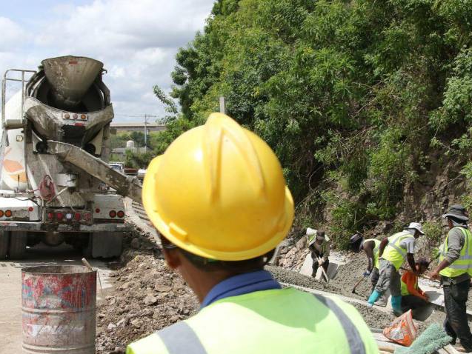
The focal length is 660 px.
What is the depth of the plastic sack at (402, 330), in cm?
523.4
